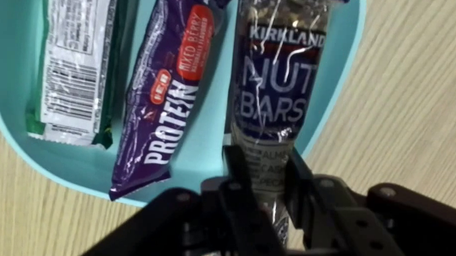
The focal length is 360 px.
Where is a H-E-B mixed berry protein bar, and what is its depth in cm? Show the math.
Position in the image: (171, 80)
Opposite edges: (135, 65), (198, 87)
Apparent span = sqrt((198 - 135)^2 + (87 - 65)^2) = 67 px
Actual span ≈ 3.4 cm
Distance = focal length * actual span / apparent span = 360 * 3.4 / 67 = 18.3 cm
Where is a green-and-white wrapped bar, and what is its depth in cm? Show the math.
Position in the image: (75, 54)
Opposite edges: (43, 44), (118, 52)
Apparent span = sqrt((118 - 43)^2 + (52 - 44)^2) = 75 px
Actual span ≈ 3.7 cm
Distance = focal length * actual span / apparent span = 360 * 3.7 / 75 = 17.8 cm
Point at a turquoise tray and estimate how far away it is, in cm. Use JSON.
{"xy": [198, 154], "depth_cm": 24.8}
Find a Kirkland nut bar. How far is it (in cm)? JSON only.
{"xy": [275, 69], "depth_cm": 13.3}
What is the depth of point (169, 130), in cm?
20.0
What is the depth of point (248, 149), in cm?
15.1
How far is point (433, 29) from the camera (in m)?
0.218
